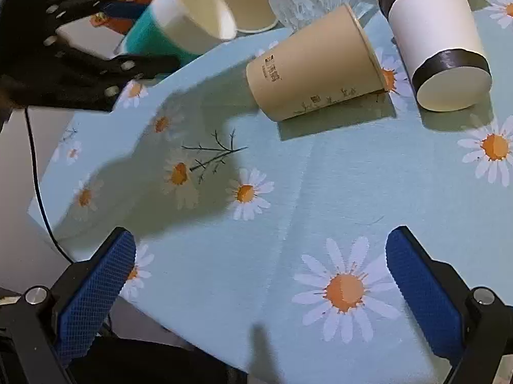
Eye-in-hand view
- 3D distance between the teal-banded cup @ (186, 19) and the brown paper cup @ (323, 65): 101 mm
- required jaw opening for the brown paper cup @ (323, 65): 57 mm
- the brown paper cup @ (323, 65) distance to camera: 201 mm
